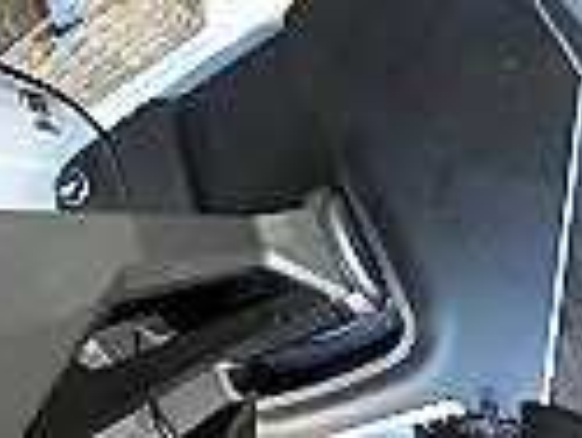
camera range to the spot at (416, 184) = 0.395 m
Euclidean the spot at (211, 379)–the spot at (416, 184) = 0.312 m
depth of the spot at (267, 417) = 0.425 m
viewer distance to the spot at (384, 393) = 0.382 m
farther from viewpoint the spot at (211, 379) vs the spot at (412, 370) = the spot at (211, 379)
